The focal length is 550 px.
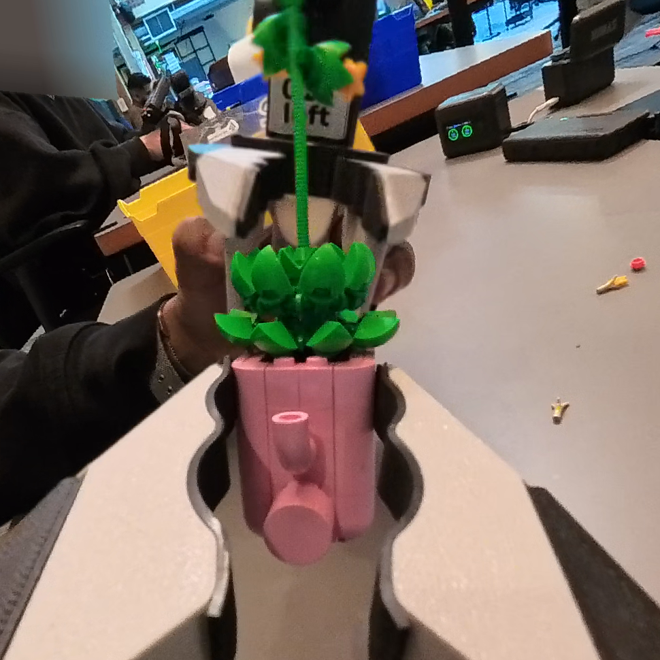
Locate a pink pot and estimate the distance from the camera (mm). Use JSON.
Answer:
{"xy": [305, 440], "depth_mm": 118}

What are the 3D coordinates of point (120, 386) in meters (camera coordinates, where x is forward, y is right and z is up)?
(0.329, -0.129, -0.038)

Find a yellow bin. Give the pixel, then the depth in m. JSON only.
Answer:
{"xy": [156, 221], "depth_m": 0.616}

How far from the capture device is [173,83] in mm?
1170

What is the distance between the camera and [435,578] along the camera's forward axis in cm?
7.2

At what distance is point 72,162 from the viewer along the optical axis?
1.08 m

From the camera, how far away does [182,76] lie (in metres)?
1.19

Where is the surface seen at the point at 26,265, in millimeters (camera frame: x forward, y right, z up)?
(1131, -627, 120)

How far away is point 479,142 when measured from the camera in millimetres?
702

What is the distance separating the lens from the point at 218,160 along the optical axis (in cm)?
17.8

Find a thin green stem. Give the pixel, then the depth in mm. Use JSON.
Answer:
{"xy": [299, 186], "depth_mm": 158}

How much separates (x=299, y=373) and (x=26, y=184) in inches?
44.97

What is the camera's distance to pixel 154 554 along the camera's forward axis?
73 millimetres

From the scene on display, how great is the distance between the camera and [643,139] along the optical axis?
1.748 feet
